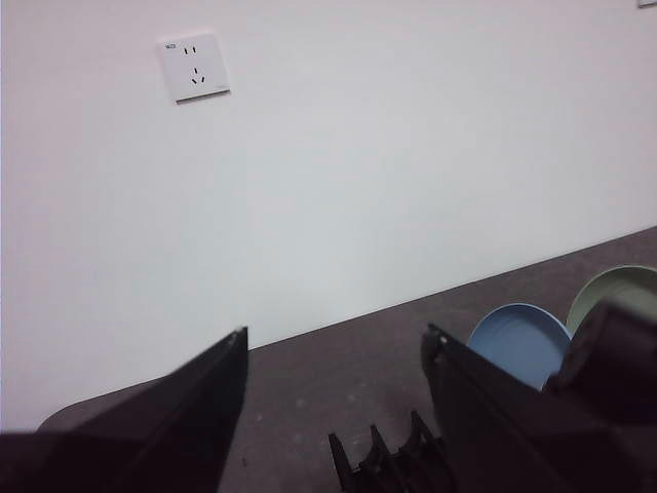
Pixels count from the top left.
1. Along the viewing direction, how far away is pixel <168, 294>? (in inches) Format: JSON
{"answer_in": 32.8}
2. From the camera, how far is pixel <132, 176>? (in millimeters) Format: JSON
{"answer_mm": 754}
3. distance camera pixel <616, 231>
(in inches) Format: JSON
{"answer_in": 40.1}
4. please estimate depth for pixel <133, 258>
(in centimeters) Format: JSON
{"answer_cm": 79.7}
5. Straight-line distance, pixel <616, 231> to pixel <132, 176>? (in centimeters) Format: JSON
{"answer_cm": 97.5}
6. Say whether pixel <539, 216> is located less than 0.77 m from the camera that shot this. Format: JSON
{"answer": false}
